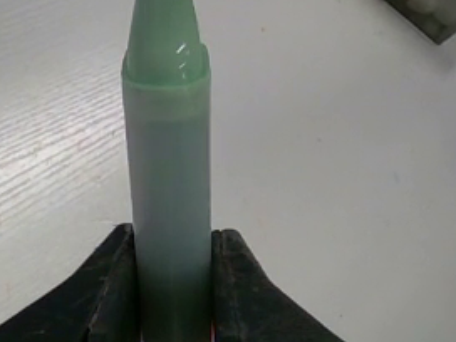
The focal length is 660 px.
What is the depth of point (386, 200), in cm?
46.3
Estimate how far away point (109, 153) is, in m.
0.398
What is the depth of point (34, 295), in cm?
35.1
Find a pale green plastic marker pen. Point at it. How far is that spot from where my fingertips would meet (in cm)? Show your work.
Where the fingertips would meet: pixel (178, 240), depth: about 14.9 cm
Pale green plastic marker pen: pixel (168, 66), depth: about 9.6 cm
Ahead = object depth - fingertip depth = 9.6 - 14.9 = -5.3 cm
Right of the fingertips: about 0.1 cm
Down from the fingertips: about -3.1 cm
Total distance = sqrt(ahead^2 + right^2 + down^2) = sqrt((-5.3)^2 + 0.1^2 + (-3.1)^2) = 6.1 cm
